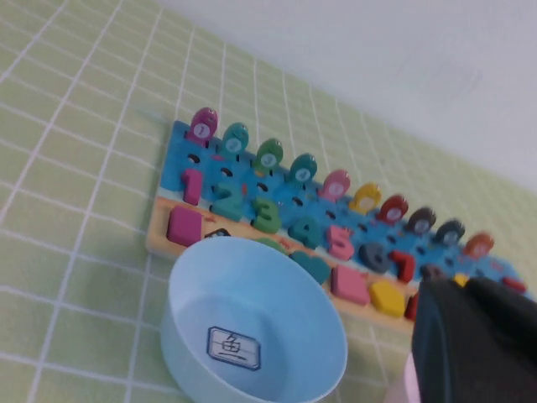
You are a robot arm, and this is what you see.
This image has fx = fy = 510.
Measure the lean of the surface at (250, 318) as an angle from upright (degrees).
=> 88 deg
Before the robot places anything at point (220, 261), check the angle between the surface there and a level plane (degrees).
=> 76 deg
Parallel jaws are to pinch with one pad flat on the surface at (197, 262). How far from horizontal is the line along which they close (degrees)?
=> 16 deg
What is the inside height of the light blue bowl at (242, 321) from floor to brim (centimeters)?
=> 4.4 cm
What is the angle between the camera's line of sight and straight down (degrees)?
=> 57 deg
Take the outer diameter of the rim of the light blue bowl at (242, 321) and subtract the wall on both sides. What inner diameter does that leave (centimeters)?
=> 11.1 cm
